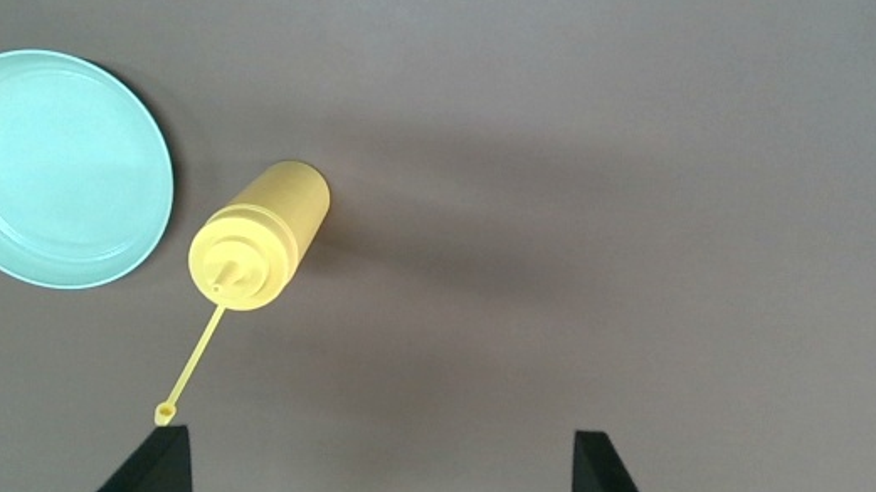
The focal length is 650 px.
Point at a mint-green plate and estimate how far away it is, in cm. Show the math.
Location: (47, 162)
Endpoints: (50, 52), (50, 286)
Size in the image = 286 - 52 = 234 px
Physical size ≈ 19.9 cm
Depth = focal length * physical size / size in the image = 650 * 19.9 / 234 = 55.3 cm
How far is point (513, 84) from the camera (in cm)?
52.8
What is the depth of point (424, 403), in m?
0.609
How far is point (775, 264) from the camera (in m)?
0.569
